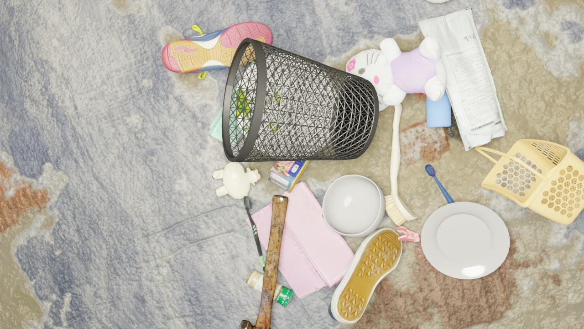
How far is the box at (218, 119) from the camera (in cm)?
94.0
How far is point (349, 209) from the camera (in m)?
0.860
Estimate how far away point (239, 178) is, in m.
0.919
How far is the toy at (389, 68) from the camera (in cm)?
82.7
